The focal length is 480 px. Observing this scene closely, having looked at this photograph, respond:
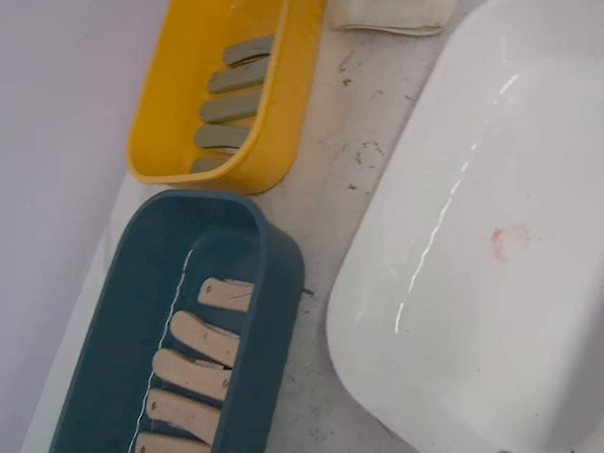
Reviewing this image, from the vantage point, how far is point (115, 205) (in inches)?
22.51

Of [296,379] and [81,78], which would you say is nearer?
[296,379]

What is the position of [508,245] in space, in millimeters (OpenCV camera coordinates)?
(132, 11, 291)

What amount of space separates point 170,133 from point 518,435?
381 millimetres

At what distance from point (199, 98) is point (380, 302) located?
293 millimetres

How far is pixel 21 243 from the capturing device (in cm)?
52.8

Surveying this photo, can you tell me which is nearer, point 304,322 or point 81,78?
point 304,322

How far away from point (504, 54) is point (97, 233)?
46.8 cm

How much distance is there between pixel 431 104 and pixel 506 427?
0.184 m

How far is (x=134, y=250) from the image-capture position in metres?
0.426

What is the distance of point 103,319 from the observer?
1.373 ft

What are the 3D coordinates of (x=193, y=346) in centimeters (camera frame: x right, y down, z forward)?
(-8.6, 9.1, 41.6)

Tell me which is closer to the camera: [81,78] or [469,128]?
[469,128]

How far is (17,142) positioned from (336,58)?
12.80 inches

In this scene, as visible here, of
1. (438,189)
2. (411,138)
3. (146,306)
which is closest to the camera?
(411,138)

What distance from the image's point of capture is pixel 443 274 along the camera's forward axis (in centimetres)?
31.3

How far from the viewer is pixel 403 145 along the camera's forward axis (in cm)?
29.0

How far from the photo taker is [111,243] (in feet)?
1.825

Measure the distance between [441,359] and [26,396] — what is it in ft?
1.492

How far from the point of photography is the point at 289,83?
1.299ft

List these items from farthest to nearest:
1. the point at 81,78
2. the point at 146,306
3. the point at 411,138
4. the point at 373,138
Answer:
the point at 81,78, the point at 146,306, the point at 373,138, the point at 411,138

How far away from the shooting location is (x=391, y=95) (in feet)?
1.247

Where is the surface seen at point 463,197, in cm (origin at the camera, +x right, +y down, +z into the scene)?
(11.3, -1.9, 31.9)
